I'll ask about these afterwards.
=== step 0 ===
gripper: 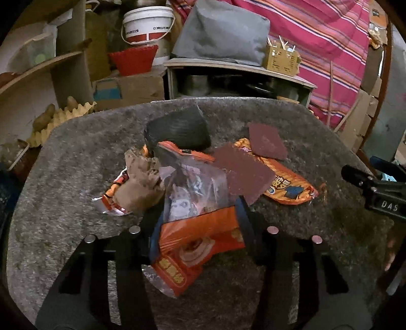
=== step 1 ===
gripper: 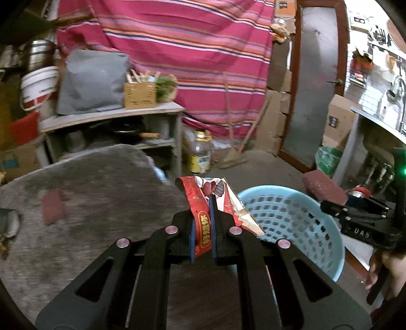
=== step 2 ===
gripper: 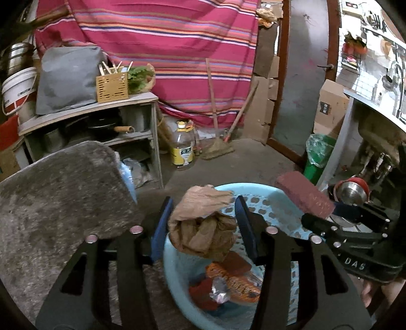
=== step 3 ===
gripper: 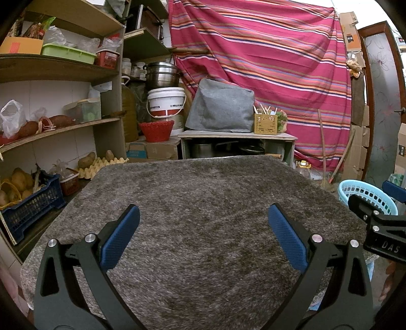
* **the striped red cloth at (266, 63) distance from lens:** 1068 mm
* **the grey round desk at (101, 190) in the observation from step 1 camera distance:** 262 mm
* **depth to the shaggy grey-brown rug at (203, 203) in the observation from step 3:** 344 mm
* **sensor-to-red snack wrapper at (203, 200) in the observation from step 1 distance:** 108 mm
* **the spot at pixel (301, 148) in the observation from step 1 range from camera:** 1338 mm
